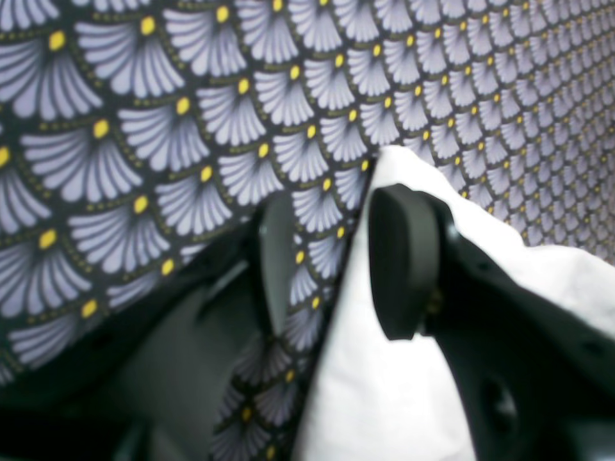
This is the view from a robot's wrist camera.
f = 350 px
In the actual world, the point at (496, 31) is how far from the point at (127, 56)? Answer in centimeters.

23.9 cm

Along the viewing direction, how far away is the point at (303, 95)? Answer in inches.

6.4 in

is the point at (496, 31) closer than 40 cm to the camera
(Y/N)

Y

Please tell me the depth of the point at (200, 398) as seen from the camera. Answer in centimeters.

8.0 cm

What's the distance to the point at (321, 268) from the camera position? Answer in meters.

0.181 m

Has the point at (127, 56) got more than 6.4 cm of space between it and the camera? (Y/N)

Y

